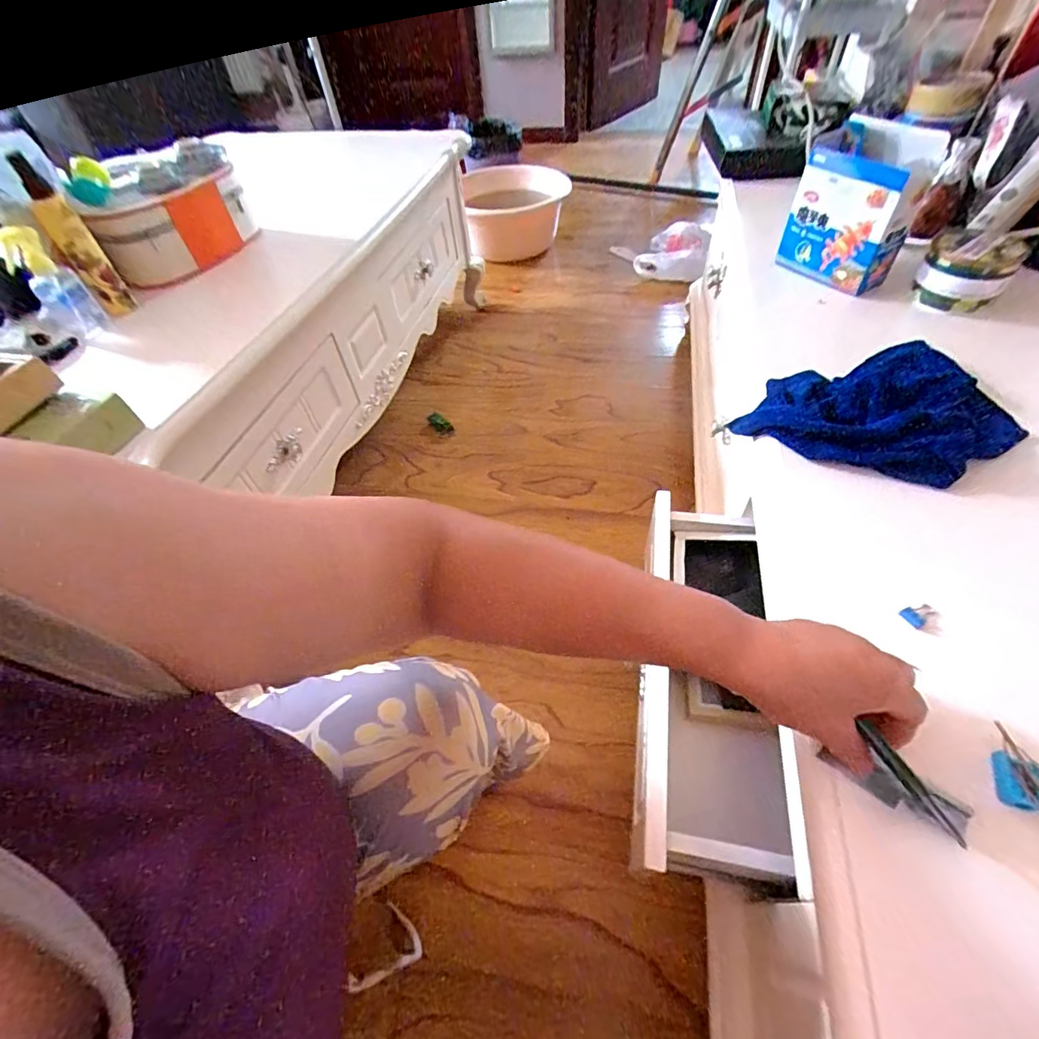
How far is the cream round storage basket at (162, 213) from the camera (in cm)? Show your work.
Edges: (89, 232), (234, 166)
Actual span ~ 27.3 cm
Span in pixels = sqrt((234 - 89)**2 + (232 - 166)**2) = 159 px
Focal length ~ 480 px
Depth = focal length * actual span / span in pixels = 480 * 27.3 / 159 = 82.4 cm
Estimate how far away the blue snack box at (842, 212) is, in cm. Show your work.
Edges: (870, 159), (826, 285)
Actual span ~ 17.5 cm
Span in pixels = sqrt((870 - 826)**2 + (285 - 159)**2) = 133 px
Depth = focal length * actual span / span in pixels = 480 * 17.5 / 133 = 63.2 cm
